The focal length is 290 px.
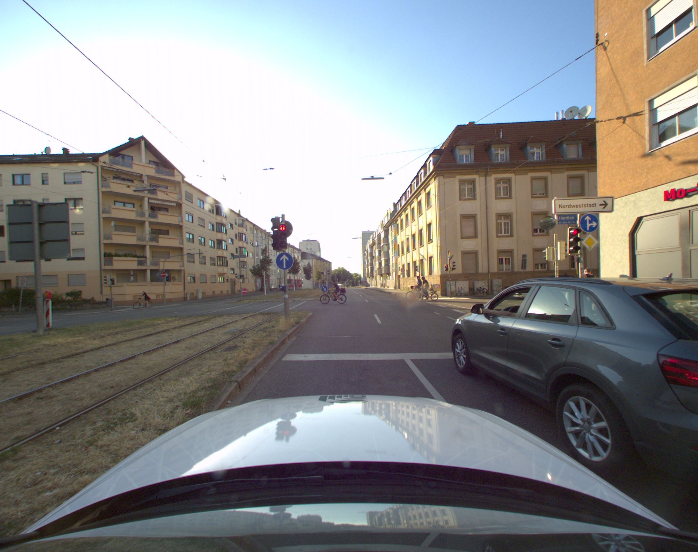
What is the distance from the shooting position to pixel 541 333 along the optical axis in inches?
117

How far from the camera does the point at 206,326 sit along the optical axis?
10.9 meters

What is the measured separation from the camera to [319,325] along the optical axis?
10.4m

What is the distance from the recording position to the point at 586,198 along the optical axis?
31.7 feet

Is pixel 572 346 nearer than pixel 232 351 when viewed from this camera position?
Yes

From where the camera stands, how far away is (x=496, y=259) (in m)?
27.7

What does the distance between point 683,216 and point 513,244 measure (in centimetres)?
1997

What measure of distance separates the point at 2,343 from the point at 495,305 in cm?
1226

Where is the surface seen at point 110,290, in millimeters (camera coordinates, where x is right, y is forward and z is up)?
(-26133, 30964, -1568)

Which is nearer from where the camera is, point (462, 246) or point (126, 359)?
point (126, 359)

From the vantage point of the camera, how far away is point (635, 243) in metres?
9.92

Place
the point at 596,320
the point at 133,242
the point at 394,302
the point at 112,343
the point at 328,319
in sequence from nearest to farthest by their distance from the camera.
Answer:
the point at 596,320, the point at 112,343, the point at 328,319, the point at 394,302, the point at 133,242

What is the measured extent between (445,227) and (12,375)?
27974 millimetres

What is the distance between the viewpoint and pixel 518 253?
27722mm

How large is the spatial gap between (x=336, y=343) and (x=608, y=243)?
1064 cm

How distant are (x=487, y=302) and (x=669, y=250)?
8820 millimetres

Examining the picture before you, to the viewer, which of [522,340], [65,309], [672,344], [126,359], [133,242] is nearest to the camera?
[672,344]

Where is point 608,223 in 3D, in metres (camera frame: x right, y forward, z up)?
(9.26, 10.86, 1.84)

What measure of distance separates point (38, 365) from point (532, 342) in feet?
27.6

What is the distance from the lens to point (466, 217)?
27963 mm

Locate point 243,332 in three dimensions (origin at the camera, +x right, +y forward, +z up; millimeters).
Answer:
(-3277, 8852, -1717)

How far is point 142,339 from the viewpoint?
8.12 m

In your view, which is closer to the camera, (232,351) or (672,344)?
(672,344)
